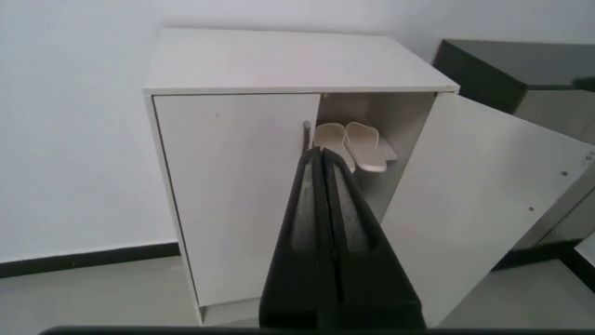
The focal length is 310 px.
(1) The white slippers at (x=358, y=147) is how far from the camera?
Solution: 725 millimetres
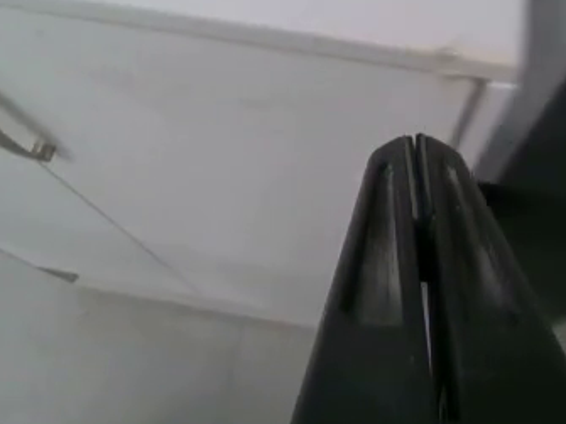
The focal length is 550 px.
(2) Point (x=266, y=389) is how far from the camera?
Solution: 981 millimetres
